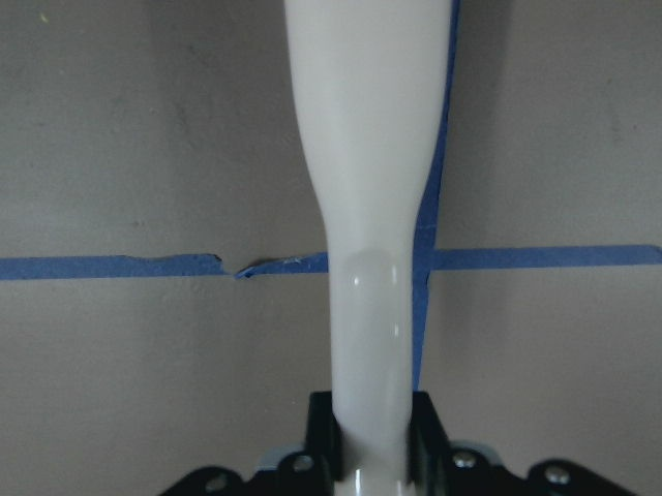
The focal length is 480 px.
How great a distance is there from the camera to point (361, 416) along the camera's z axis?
0.136m

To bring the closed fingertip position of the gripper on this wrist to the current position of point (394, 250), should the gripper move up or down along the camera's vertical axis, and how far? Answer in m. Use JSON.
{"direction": "up", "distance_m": 0.058}

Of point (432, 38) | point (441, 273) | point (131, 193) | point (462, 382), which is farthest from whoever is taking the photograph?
point (462, 382)

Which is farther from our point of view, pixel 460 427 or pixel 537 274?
pixel 460 427

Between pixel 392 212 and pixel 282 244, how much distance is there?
7.7cm

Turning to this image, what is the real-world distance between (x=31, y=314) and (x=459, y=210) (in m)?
0.184

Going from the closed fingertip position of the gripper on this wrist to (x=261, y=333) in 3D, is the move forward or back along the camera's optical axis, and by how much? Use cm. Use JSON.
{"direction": "forward", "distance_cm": 5.4}

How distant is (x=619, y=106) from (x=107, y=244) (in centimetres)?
20.5

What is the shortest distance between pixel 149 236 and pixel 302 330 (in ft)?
0.251

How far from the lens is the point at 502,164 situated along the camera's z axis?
0.615 feet

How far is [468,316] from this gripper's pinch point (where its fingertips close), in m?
0.080

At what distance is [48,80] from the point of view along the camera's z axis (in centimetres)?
16.3

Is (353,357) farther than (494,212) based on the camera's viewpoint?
No

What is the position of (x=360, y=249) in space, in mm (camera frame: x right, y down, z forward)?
(8, 0, 130)

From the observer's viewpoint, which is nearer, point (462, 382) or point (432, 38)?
point (432, 38)

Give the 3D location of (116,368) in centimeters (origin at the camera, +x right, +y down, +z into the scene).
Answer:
(-9.8, 5.4, 21.7)

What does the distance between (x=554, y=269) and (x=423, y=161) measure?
11.2 cm

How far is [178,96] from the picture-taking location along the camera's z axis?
168 mm

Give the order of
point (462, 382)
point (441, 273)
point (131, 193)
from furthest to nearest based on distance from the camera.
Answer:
1. point (462, 382)
2. point (441, 273)
3. point (131, 193)

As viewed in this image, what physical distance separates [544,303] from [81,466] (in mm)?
241

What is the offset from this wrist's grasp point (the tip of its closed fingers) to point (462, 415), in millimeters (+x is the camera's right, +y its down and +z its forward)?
(54, 27, 84)

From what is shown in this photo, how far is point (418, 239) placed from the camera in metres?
0.197

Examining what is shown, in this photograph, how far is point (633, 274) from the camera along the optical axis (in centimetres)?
21.4

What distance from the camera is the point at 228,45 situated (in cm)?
16.3

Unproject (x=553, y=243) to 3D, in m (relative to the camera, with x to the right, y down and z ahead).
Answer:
(0.094, -0.003, 0.204)

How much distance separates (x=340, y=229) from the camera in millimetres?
131

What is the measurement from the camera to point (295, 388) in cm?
22.9
